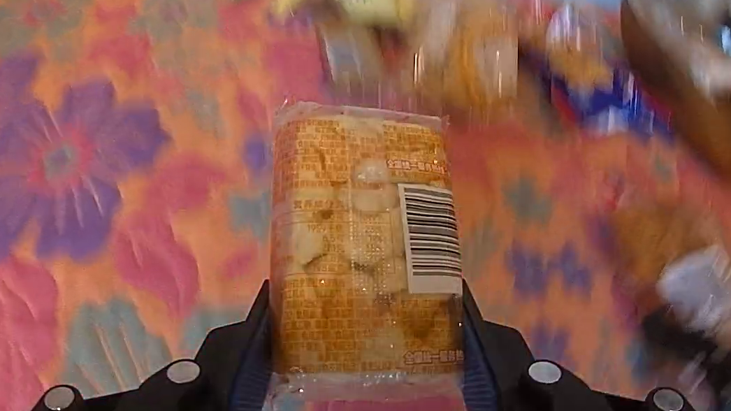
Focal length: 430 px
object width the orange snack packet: 5 cm
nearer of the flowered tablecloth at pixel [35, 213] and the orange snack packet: The orange snack packet
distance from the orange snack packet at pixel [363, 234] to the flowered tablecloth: 16 cm
